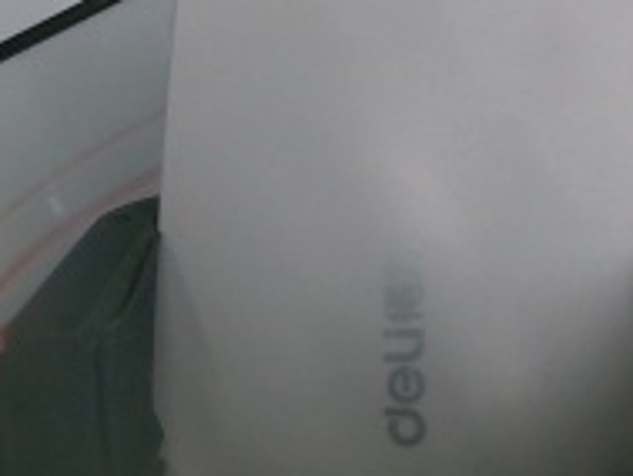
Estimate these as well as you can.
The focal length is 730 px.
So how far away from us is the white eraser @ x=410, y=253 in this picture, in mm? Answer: 82 millimeters
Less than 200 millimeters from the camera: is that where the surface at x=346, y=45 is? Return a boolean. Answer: True
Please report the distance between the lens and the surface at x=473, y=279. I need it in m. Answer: 0.081 meters
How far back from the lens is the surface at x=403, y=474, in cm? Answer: 8.0 centimeters
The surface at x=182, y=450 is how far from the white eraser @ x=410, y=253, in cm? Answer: 3.4 centimeters
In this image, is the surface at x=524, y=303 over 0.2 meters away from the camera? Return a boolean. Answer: False
